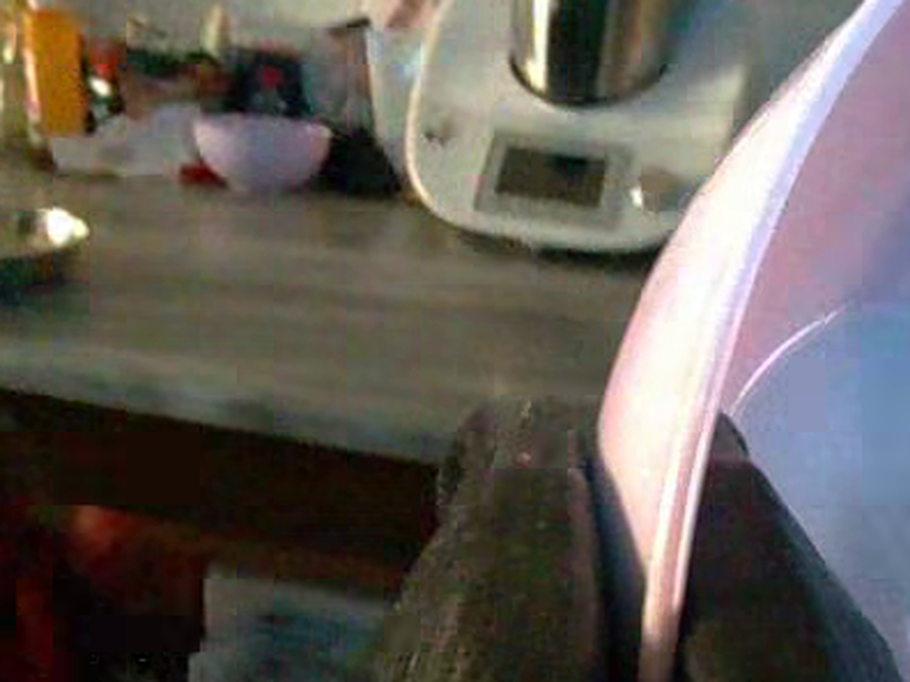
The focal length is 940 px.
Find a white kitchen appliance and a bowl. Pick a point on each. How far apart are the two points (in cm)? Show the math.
White kitchen appliance: pixel (598, 177), depth ~ 78.6 cm
Bowl: pixel (267, 155), depth ~ 90.2 cm
Gap across the image ~ 30.9 cm
Depth gap = 90.2 - 78.6 = 11.6 cm
Straight-line distance = sqrt(gap across the image**2 + depth gap**2) = sqrt(30.9**2 + 11.6**2) = 33.0 cm
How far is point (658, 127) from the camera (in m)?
0.798
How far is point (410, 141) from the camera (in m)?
0.821
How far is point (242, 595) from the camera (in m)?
1.025
